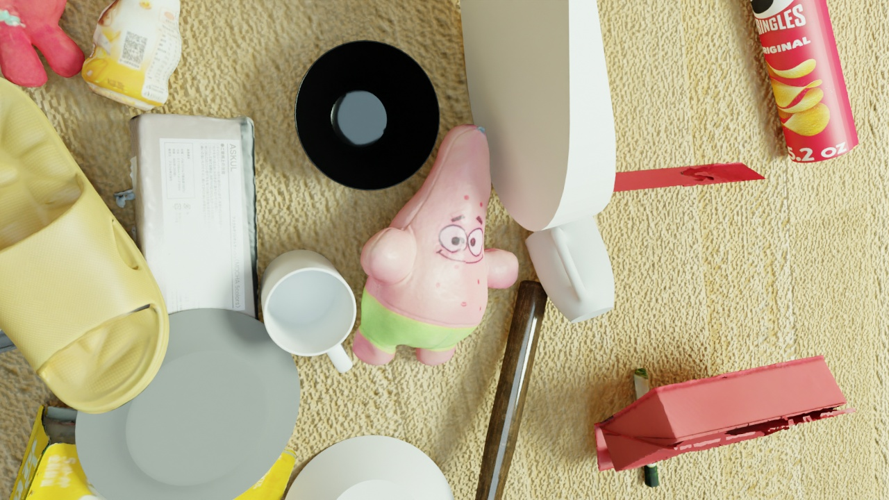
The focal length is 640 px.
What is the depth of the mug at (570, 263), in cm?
60.3
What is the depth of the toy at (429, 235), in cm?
57.6
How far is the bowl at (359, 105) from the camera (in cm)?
56.1
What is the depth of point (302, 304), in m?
0.523
